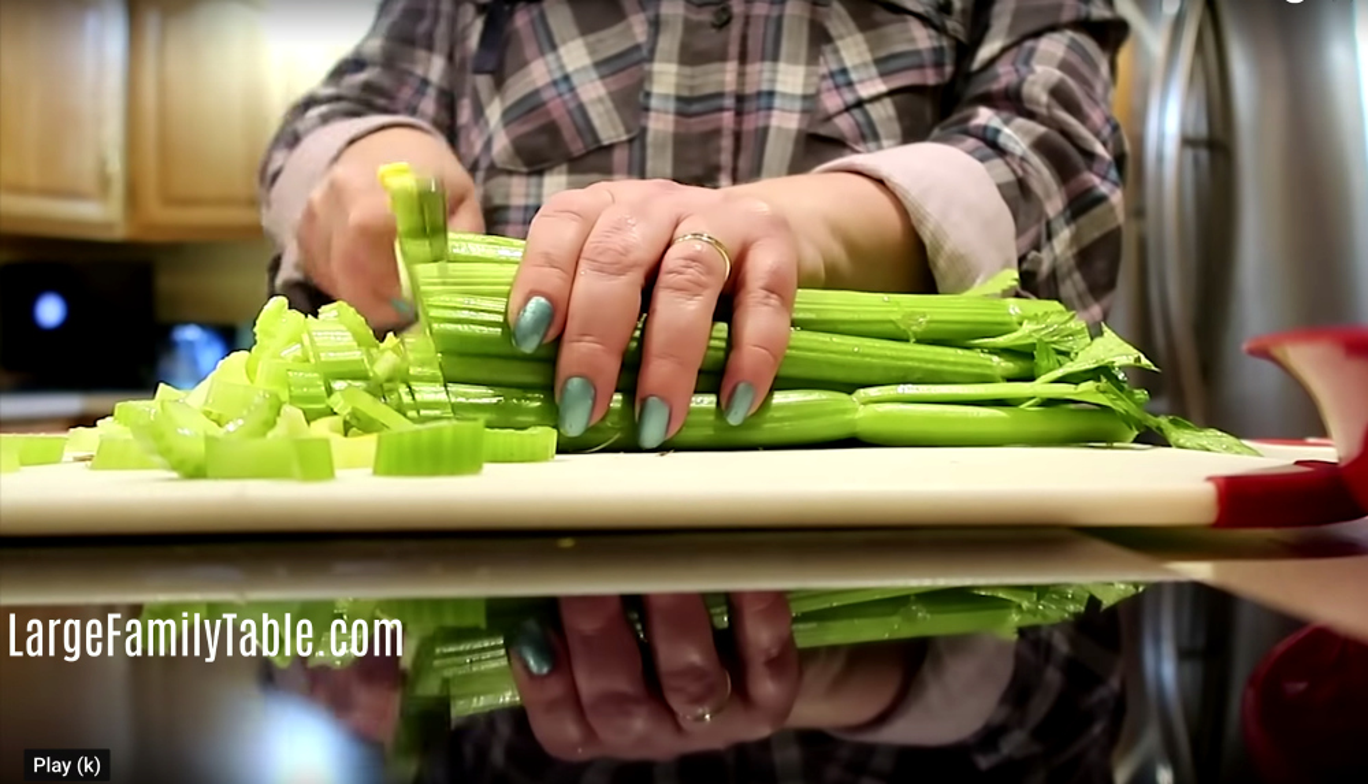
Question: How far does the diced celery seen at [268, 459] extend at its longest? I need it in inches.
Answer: 1.4

